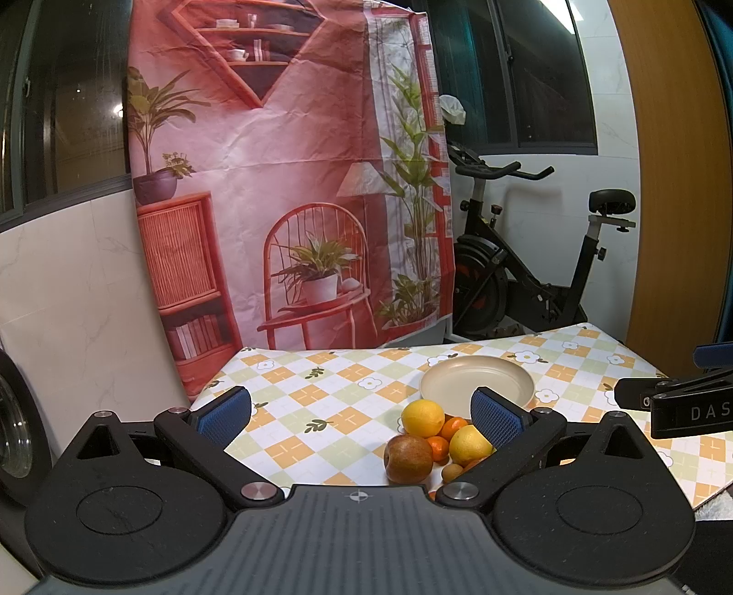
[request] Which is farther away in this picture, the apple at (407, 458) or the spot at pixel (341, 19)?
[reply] The spot at pixel (341, 19).
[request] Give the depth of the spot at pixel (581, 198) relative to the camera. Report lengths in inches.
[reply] Somewhere near 50.7 in.
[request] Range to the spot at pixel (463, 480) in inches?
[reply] It's roughly 2.5 in from the lens.
